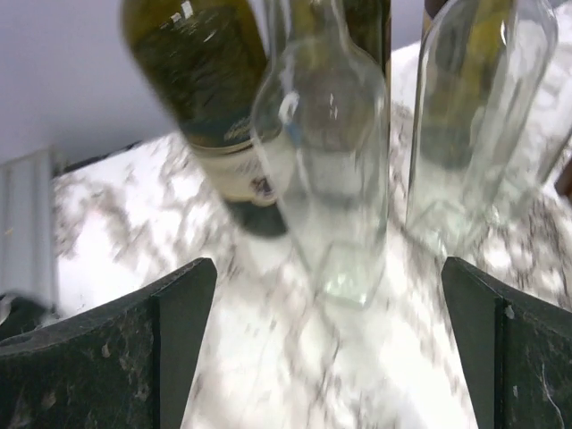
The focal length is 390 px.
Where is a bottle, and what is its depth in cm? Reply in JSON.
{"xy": [487, 46], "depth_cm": 18.8}
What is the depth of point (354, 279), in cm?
31.0
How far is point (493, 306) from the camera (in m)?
0.10
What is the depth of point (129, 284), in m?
0.34
